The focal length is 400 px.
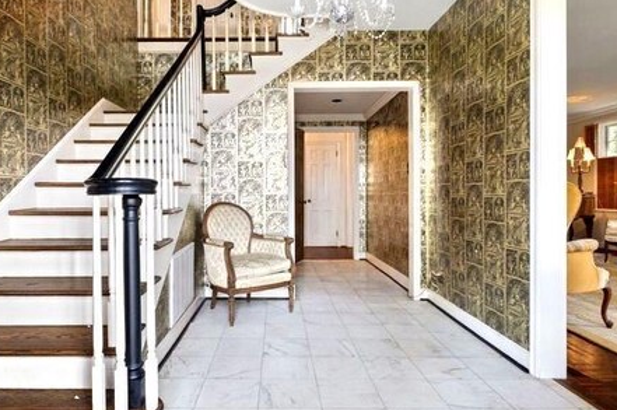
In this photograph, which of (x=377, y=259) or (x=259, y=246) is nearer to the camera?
(x=259, y=246)

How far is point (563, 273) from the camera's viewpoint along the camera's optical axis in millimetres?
2548

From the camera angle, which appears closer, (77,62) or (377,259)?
(77,62)

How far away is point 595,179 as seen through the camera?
8.33m

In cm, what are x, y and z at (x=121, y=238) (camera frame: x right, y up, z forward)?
(-74, -13, 151)

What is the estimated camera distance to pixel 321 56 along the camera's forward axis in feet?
13.8

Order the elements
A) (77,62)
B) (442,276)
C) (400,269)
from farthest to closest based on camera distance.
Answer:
(400,269) > (442,276) > (77,62)

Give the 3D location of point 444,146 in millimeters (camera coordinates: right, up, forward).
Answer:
(1280, 567, 3976)

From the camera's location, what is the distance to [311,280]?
5.17 metres

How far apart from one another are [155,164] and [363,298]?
2.79 metres

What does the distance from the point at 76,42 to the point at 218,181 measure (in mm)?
1803

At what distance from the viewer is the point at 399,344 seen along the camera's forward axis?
9.88 ft

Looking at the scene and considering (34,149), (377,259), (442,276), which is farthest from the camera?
(377,259)

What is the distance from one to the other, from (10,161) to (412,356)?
2926 millimetres

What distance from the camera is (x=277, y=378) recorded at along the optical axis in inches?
93.6

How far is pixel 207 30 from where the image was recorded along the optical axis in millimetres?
4248

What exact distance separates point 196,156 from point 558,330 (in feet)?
9.22

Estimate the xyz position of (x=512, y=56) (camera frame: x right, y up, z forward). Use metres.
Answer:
(1.34, 0.99, 2.79)

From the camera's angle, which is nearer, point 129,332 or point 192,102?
point 129,332

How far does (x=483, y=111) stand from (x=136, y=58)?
3.53 metres

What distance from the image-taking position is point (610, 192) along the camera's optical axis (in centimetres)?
797

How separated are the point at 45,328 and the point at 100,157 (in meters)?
1.64

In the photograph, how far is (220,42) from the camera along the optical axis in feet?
13.5
